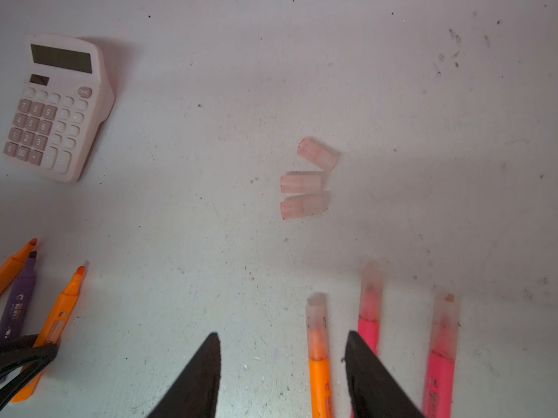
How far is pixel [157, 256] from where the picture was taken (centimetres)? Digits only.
23.3
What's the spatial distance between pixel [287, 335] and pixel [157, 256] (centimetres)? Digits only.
14.1
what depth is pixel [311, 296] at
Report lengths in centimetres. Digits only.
19.8
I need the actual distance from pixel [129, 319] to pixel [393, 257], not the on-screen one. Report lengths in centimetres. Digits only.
24.2
